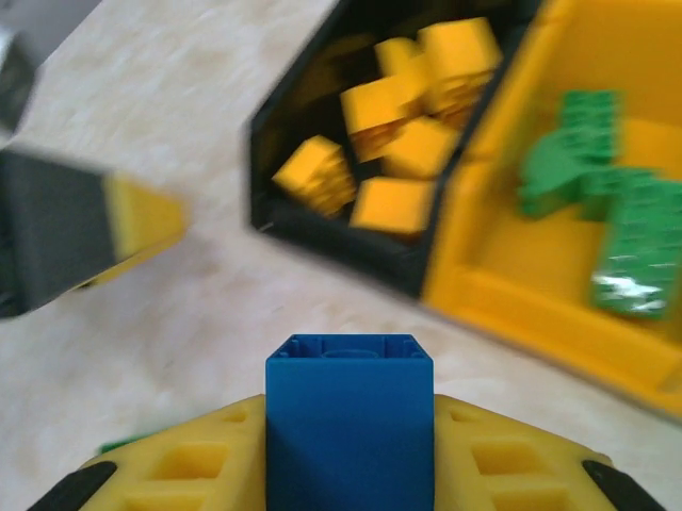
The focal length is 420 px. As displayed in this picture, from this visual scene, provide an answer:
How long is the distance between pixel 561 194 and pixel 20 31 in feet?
1.980

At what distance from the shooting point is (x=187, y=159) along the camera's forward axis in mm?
345

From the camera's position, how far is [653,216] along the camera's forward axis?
7.36 inches

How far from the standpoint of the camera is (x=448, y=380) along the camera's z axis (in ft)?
0.733

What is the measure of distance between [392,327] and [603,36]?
19.3 cm

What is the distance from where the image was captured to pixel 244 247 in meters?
0.293

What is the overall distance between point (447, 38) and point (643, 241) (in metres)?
0.151

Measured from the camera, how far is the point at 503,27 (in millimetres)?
245

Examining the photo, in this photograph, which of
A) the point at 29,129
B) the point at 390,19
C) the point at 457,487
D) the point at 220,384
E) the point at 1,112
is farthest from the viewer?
the point at 29,129

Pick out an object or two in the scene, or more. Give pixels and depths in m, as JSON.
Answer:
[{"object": "blue lego brick", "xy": [350, 415], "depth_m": 0.081}]

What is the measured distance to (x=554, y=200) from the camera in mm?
229

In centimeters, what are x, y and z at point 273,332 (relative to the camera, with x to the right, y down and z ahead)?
(-4.2, 4.5, 26.1)

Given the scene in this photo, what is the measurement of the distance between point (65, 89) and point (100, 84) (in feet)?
0.149

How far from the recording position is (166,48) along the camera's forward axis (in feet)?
1.379

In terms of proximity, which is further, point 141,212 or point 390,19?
point 390,19

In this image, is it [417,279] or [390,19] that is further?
[390,19]

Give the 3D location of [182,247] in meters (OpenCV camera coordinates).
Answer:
(-0.116, -0.009, 0.307)

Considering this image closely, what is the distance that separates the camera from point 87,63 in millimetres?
446
